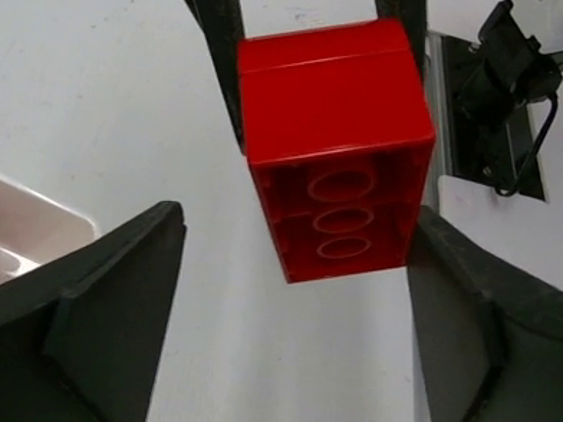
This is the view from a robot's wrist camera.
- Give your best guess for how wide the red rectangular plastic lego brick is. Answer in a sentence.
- The width across the red rectangular plastic lego brick works out to 3.2 cm.
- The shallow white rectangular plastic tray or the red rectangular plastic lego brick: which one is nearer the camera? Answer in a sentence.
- Between the shallow white rectangular plastic tray and the red rectangular plastic lego brick, the one that comes first in depth is the red rectangular plastic lego brick.
